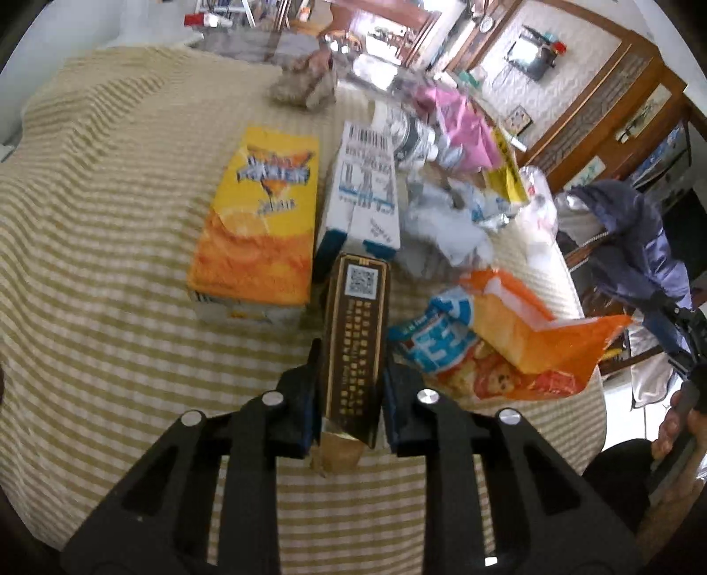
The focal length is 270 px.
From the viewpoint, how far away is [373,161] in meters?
0.158

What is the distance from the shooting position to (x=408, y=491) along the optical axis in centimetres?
11.9

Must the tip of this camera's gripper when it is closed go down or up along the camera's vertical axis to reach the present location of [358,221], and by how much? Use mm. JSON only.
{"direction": "up", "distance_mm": 62}

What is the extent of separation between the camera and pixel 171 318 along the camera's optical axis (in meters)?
0.122

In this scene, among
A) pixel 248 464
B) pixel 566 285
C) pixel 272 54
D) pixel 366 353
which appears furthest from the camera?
pixel 272 54

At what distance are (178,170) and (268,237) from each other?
11.5 centimetres

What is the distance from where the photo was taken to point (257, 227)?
128 millimetres

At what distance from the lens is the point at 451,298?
0.123 m

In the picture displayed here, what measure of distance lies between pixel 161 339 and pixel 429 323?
0.460 feet

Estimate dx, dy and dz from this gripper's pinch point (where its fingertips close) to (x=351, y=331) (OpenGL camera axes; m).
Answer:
(0.000, 0.014, 0.031)

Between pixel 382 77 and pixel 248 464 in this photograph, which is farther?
pixel 382 77

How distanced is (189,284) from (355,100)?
0.325m

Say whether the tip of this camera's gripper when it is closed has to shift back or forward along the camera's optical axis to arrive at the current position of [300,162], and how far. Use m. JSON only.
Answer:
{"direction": "forward", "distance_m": 0.031}

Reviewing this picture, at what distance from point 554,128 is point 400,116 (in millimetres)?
2744

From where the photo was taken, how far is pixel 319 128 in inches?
9.67

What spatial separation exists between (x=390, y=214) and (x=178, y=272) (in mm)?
124

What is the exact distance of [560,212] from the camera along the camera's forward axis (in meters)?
0.653

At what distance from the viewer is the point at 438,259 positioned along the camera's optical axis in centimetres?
14.9

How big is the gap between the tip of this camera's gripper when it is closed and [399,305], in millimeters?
61

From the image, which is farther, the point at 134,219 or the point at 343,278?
the point at 134,219

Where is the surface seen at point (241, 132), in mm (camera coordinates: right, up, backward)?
(-99, 129, -204)

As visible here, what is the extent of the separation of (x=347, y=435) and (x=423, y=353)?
0.066 m

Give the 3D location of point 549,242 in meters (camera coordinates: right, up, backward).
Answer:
(0.281, 0.049, -0.310)

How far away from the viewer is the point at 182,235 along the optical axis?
14.4 cm

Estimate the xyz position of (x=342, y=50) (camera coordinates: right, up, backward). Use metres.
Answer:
(-0.022, 0.519, -0.461)

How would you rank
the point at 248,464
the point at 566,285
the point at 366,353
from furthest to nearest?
the point at 566,285 > the point at 366,353 > the point at 248,464
